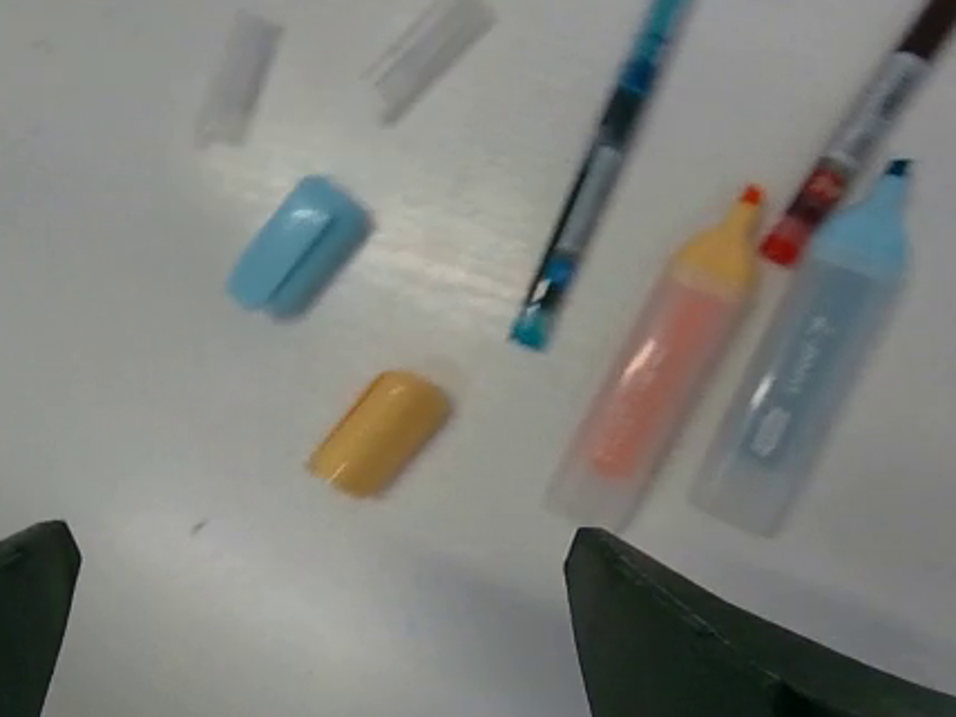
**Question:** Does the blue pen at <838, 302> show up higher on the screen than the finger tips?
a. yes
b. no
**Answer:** a

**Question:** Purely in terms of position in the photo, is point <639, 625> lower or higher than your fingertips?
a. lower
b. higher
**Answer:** a

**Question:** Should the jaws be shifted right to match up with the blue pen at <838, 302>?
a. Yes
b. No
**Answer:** a

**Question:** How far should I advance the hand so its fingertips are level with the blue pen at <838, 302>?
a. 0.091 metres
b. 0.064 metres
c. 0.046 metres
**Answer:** a

